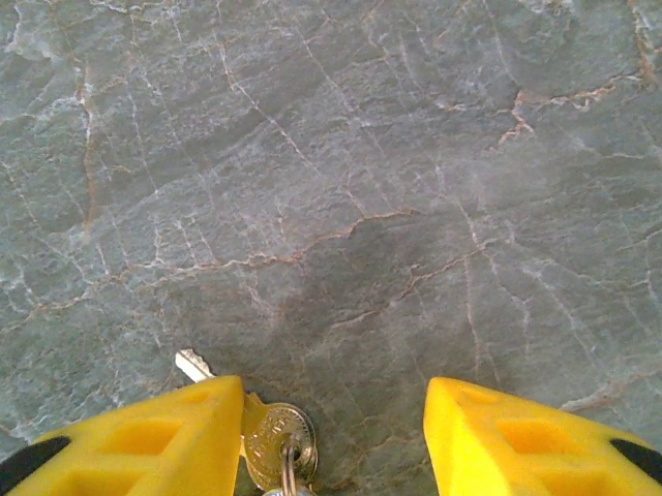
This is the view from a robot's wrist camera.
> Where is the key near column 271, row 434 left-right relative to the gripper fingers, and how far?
left 1.5cm
